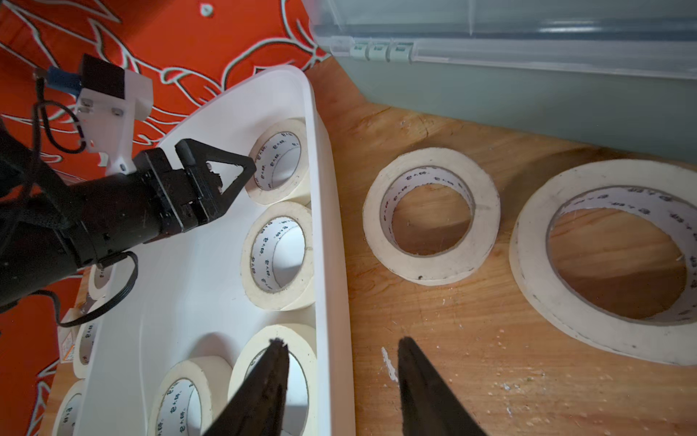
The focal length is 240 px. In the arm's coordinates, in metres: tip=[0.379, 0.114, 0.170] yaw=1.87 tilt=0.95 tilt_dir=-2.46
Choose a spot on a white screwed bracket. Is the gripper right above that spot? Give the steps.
White screwed bracket: at (113, 102)
Spot straight below the gripper: (420, 335)
Error right in the picture ≈ -0.219 m
Error up in the picture ≈ 0.183 m
Picture right, in the arm's axes = (cos(yaw), sin(yaw)) = (cos(1.87), sin(1.87)) = (-0.295, 0.956)
Picture up, in the arm's axes = (-sin(yaw), cos(yaw)) = (-0.956, -0.295)
Move = error right × picture right + error up × picture up = -0.219 × (-0.295, 0.956) + 0.183 × (-0.956, -0.295) = (-0.110, -0.263) m
New position = tip + move = (0.379, 0.114) + (-0.110, -0.263) = (0.269, -0.149) m
Distance to move = √((-0.110)² + (-0.263)²) = 0.285 m
Lined up (within 0.02 m)? 0.285 ≥ 0.02, so no
